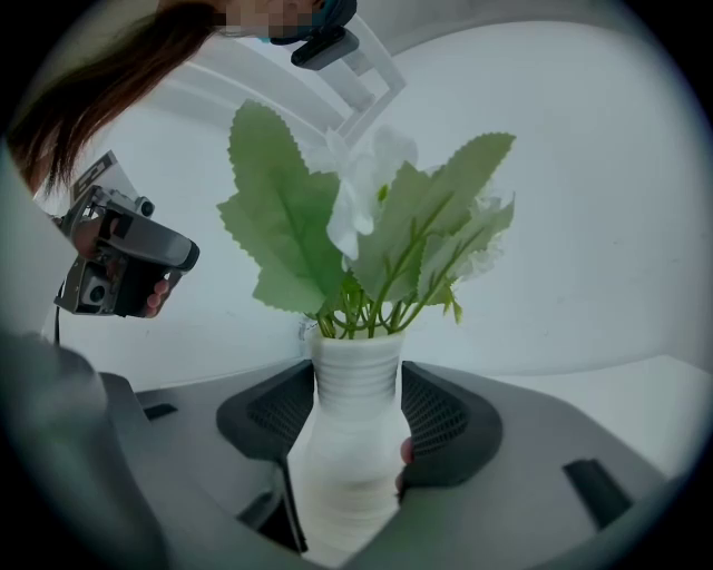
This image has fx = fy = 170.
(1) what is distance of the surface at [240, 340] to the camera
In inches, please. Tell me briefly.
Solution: 17.4 inches.
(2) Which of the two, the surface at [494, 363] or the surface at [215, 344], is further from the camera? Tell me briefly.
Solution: The surface at [215, 344].
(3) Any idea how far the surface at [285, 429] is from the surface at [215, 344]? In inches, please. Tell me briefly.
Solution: Just about 19.9 inches.
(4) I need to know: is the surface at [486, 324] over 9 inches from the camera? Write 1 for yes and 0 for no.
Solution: 1
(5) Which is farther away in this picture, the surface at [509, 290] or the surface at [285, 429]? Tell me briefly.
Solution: That would be the surface at [509, 290].
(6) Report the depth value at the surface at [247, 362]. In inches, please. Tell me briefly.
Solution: 17.6 inches, roughly.
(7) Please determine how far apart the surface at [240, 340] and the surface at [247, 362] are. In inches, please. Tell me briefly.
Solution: I get 3.1 inches.
